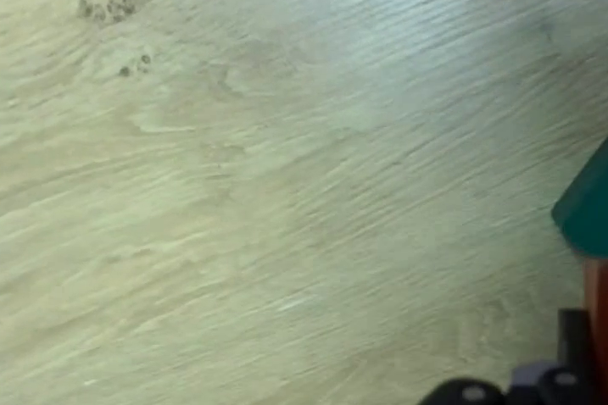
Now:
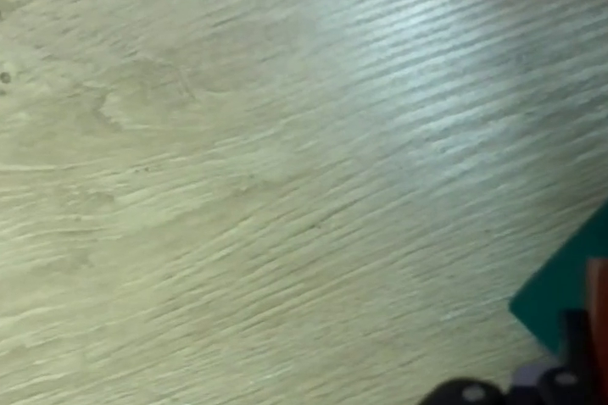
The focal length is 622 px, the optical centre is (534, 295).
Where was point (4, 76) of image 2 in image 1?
[145, 58]
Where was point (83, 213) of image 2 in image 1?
[222, 161]
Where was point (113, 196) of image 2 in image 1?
[243, 148]
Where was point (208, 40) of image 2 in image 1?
[302, 20]
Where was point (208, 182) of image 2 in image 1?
[314, 133]
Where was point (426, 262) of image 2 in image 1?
[481, 185]
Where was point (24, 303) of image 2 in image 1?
[187, 230]
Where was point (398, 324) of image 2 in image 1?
[462, 232]
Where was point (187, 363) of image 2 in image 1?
[313, 267]
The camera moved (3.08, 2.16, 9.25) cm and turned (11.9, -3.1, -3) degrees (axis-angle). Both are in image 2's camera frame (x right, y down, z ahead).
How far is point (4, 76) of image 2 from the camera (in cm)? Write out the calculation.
Match in image 1: (145, 58)
Lens distortion: small
With the camera's turn undone = (145, 58) rotated by (-11.9, 3.1, 3) degrees = (219, 185)
Parallax in x = 219 - 4 = 215 px
Pixels from centre = 219 - 534 = -315 px
Depth = (focal length · move right - pixels from centre · move ahead) / parallax = (622 · 3.08 - (-315) · 9.25) / 215 = (1915.76 - (-2913.75)) / 215 = 4829.51 / 215 = 22.5 cm
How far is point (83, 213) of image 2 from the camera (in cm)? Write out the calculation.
Match in image 1: (222, 161)
Lens distortion: small
With the camera's turn undone = (222, 161) rotated by (-11.9, 3.1, 3) degrees = (274, 279)
Parallax in x = 274 - 83 = 191 px
Pixels from centre = 274 - 534 = -260 px
Depth = (focal length · move right - pixels from centre · move ahead) / parallax = (622 · 3.08 - (-260) · 9.25) / 191 = (1915.76 - (-2405)) / 191 = 4320.76 / 191 = 22.6 cm
